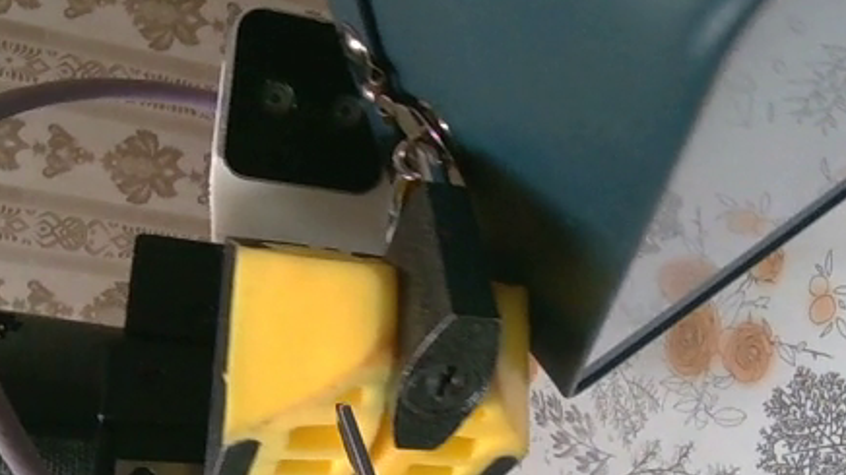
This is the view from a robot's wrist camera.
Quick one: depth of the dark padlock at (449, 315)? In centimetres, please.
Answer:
10.1 centimetres
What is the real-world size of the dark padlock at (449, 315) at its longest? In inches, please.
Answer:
1.6 inches
